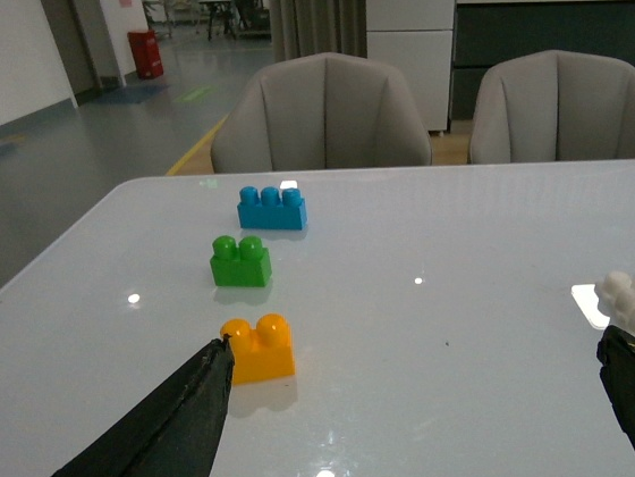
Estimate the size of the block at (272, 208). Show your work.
True size ≈ 10.1 cm
Edge pixels: (238, 206), (305, 210)
Apparent size = √((305 - 238)² + (210 - 206)²) = 67 px
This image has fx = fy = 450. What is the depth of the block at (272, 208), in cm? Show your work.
Depth = focal length · true size / apparent size = 450 · 10.1 / 67 = 67.8 cm
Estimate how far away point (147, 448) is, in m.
0.067
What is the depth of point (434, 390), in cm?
40.9
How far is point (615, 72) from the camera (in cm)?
102.2
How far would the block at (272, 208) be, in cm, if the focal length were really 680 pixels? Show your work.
Depth = focal length · true size / apparent size = 680 · 10.1 / 67 = 102.5 cm
